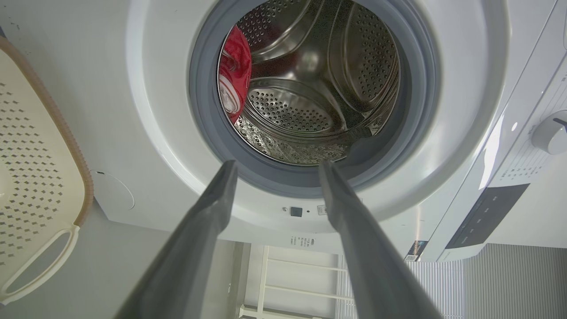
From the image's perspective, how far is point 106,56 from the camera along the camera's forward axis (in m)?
0.291

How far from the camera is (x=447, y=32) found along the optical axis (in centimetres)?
24.1

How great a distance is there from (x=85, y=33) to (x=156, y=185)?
26.2 centimetres

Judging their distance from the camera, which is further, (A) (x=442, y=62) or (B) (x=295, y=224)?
(B) (x=295, y=224)

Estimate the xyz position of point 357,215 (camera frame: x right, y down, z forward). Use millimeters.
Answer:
(26, 22, 76)

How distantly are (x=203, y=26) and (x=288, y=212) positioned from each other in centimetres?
33.7

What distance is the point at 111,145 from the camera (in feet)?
1.237

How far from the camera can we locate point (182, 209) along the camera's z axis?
43.6cm

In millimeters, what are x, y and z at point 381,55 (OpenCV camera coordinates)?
(268, -266, 579)

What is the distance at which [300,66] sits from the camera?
2.089 feet

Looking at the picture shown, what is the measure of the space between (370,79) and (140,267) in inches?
35.03

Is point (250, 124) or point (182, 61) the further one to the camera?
point (250, 124)

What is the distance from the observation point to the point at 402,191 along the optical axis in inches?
14.14

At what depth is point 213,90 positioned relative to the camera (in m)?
0.351

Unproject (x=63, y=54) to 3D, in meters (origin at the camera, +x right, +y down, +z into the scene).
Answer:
(-0.316, -0.144, 0.299)

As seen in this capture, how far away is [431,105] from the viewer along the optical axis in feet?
0.929

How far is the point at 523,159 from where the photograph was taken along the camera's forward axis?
0.298 meters

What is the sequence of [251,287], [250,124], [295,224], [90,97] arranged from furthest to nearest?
[251,287] > [250,124] > [295,224] > [90,97]

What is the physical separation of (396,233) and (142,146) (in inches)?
18.62

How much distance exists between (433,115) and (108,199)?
2.064 ft

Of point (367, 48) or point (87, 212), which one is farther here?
point (367, 48)

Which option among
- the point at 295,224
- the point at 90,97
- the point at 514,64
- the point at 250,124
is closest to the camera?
the point at 514,64
